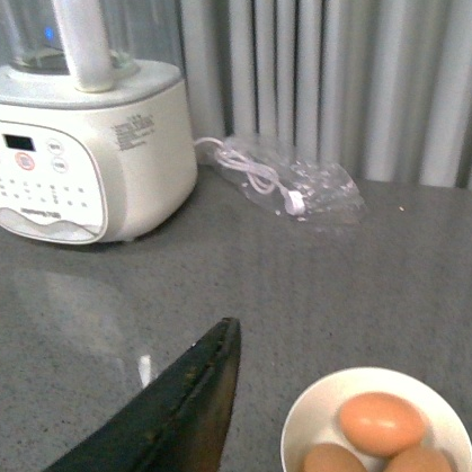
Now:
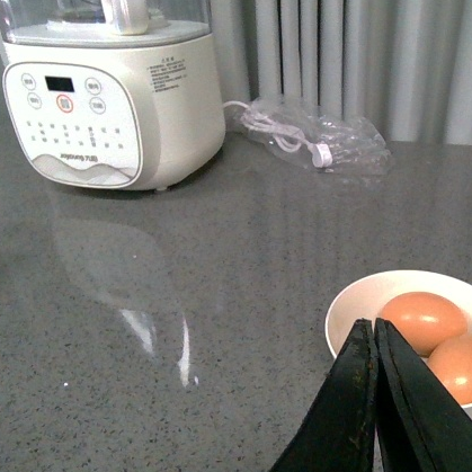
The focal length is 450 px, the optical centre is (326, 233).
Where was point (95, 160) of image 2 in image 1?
[57, 216]
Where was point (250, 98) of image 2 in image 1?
[225, 132]
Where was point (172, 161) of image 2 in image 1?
[139, 216]
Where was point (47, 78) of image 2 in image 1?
[6, 136]
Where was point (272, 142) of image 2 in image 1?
[245, 184]
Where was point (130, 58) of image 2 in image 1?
[93, 118]
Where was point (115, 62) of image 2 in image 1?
[78, 123]
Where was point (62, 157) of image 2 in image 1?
[23, 211]
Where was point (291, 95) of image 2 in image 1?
[265, 132]
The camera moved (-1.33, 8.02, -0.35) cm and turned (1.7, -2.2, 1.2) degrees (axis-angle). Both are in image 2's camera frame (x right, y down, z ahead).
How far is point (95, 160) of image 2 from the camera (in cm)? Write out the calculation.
In image 1: (57, 216)
Lens distortion: small
Corrected for the turn = (57, 216) rotated by (-1.7, 2.2, -1.2) degrees = (80, 235)
Parallax in y = 235 − 160 = 75 px
Pixels from centre = 235 − 233 = 2 px
Depth = (focal length × move down − pixels from centre × move ahead) / parallax = (450 × 8.02 − 2 × (-0.35)) / 75 = (3609 − (-0.7)) / 75 = 3609.7 / 75 = 48.1 cm
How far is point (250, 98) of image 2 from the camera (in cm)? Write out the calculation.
In image 1: (225, 132)
Lens distortion: small
Corrected for the turn = (225, 132) rotated by (-1.7, 2.2, -1.2) degrees = (242, 149)
Parallax in y = 149 − 98 = 51 px
Pixels from centre = 149 − 233 = -84 px
Depth = (focal length × move down − pixels from centre × move ahead) / parallax = (450 × 8.02 − (-84) × (-0.35)) / 51 = (3609 − 29.4) / 51 = 3579.6 / 51 = 70.2 cm
